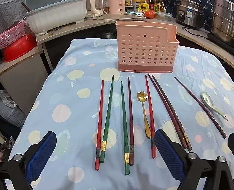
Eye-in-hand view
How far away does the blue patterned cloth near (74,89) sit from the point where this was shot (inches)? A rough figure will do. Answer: 13 in.
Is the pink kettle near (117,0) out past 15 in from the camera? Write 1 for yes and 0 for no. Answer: 1
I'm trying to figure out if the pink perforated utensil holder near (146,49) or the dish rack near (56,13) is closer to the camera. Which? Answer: The pink perforated utensil holder.
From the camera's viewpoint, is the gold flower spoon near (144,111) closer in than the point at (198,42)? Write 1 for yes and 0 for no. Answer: 1
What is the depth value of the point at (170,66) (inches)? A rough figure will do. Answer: 14 in.
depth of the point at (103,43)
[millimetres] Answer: 494 mm.
